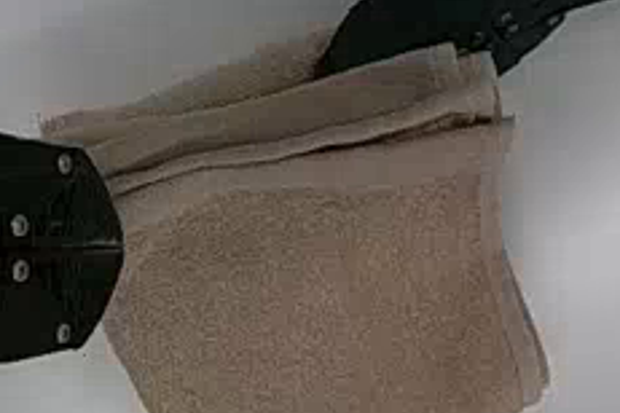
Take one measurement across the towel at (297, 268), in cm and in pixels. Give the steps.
Real size ≈ 17.0 cm
Edges: (106, 328), (498, 207)
Apparent size = √((498 − 106)² + (328 − 207)²) = 410 px
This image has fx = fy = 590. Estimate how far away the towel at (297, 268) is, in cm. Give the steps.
Depth = focal length × real size ÷ apparent size = 590 × 17.0 ÷ 410 = 24.5 cm
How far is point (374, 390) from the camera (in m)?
0.27
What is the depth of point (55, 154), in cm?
16.1
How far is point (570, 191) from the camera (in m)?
0.29
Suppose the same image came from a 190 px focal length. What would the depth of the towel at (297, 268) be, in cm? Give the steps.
Depth = focal length × real size ÷ apparent size = 190 × 17.0 ÷ 410 = 7.9 cm
